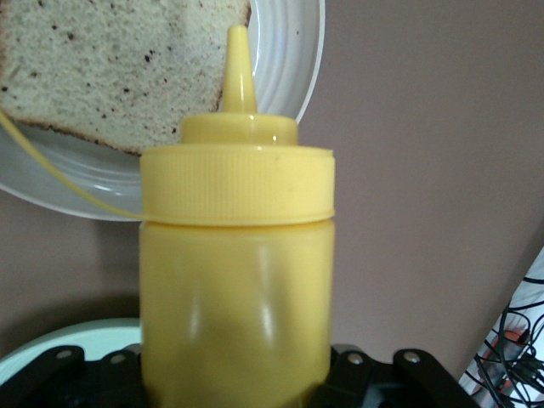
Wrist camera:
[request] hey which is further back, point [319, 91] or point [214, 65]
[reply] point [319, 91]
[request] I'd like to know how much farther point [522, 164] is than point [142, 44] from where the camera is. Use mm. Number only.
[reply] 169
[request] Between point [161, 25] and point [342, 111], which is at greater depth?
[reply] point [342, 111]
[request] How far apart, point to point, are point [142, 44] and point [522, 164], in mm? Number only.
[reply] 365
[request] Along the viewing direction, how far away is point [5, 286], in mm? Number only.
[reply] 213
